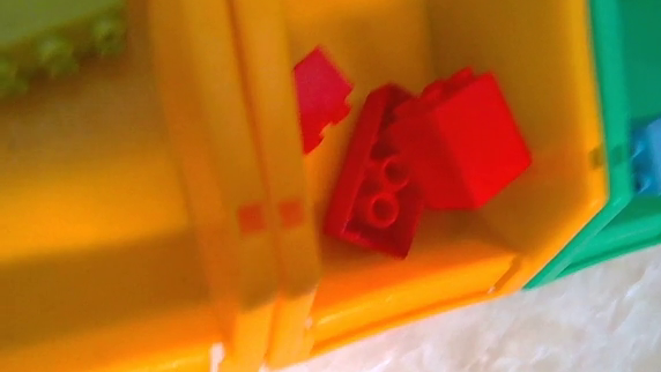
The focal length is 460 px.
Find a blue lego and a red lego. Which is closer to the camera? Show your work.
Blue lego: pixel (655, 147), depth ≈ 19.2 cm
Red lego: pixel (455, 133), depth ≈ 15.6 cm
Comparison: 15.6 < 19.2
Answer: red lego
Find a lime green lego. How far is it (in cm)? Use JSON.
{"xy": [62, 14], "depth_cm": 12.4}
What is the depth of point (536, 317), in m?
0.26
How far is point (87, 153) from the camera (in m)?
0.15
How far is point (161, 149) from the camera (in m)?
0.17
